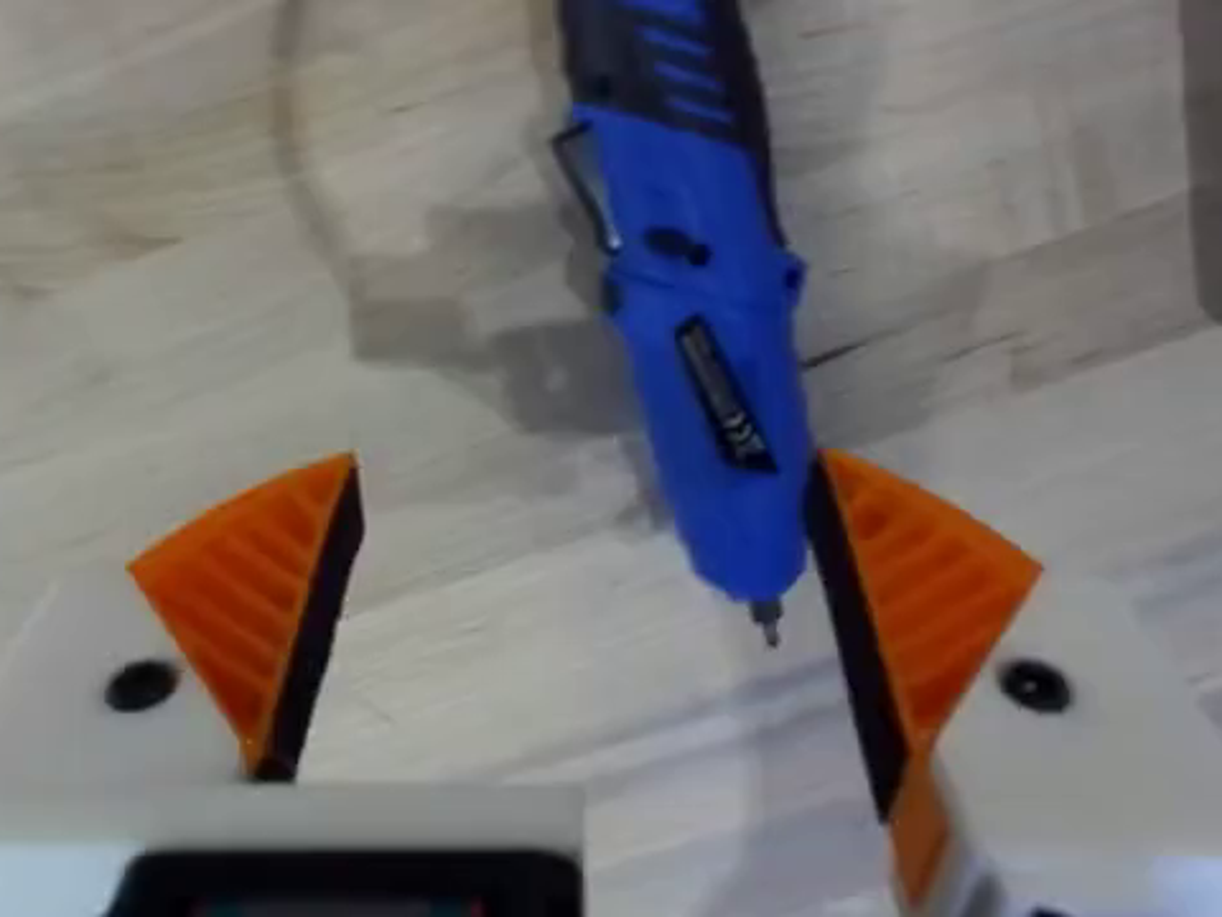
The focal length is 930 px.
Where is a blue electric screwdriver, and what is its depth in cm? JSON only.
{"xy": [663, 151], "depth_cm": 23.5}
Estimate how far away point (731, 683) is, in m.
0.34
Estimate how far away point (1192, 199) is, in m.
0.28
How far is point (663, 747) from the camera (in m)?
0.35
